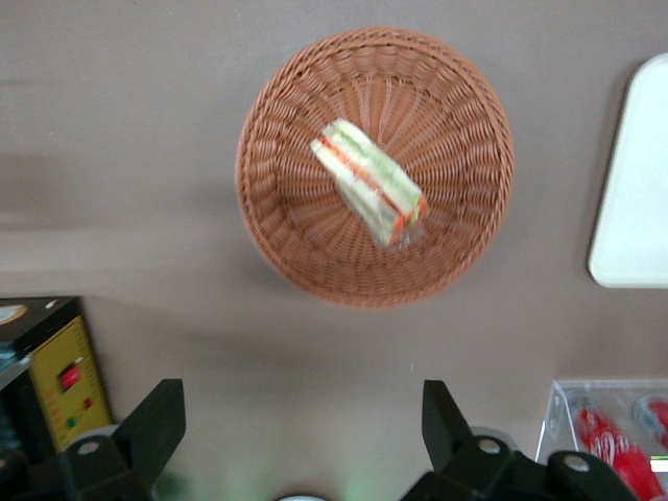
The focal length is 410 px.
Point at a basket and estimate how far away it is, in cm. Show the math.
Pixel: (400, 84)
Endpoints: (296, 285), (453, 50)
Span in pixels = √((453 − 296)² + (285 − 50)²) = 283 px
Physical span ≈ 28.9 cm
Distance from the camera = focal length × physical span / span in pixels = 410 × 28.9 / 283 = 41.9 cm
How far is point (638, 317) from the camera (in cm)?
53.6
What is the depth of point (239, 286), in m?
0.526
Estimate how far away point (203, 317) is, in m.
0.542
